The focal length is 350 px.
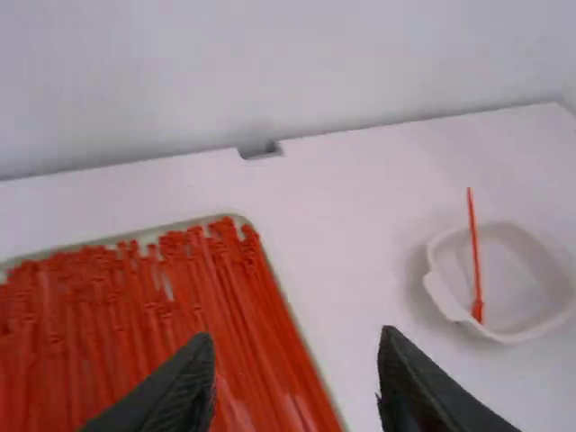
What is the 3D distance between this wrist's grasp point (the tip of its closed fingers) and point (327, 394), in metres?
0.258

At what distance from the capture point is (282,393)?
0.309m

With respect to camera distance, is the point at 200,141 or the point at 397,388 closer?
the point at 397,388

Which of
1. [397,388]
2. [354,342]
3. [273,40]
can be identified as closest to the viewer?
[397,388]

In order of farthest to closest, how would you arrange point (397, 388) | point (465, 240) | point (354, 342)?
1. point (465, 240)
2. point (354, 342)
3. point (397, 388)

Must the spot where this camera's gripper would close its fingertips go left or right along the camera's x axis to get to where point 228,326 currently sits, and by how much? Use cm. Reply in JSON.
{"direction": "left", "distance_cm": 6.5}

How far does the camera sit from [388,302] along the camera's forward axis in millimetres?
400

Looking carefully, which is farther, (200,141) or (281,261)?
(200,141)

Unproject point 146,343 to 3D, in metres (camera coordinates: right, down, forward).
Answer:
(-0.134, 0.111, 0.313)

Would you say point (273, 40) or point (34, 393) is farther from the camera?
point (273, 40)

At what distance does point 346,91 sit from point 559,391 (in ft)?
1.562

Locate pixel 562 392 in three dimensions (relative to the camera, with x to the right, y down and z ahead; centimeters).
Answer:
(28.7, 18.7, 37.5)

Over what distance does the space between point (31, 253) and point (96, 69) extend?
0.661 ft

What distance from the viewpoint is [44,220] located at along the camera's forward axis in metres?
0.374

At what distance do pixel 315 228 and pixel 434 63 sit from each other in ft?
1.262

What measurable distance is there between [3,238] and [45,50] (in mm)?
191

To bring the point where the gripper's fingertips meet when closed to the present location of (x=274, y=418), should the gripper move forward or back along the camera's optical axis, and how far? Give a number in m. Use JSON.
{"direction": "forward", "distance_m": 0.201}

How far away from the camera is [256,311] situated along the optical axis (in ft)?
1.152

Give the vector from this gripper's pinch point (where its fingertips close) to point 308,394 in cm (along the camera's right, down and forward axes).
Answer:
(1.1, 12.2, 21.8)

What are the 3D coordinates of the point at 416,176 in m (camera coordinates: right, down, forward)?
(0.191, -0.068, 0.557)

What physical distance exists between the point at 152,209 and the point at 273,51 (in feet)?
0.821

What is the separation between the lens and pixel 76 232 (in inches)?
14.67

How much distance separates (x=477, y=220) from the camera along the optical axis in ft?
1.545

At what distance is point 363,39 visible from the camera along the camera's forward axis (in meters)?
0.499

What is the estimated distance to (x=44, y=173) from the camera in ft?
1.418

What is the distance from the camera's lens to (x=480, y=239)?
48.1 cm

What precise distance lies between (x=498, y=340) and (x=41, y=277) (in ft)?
1.480
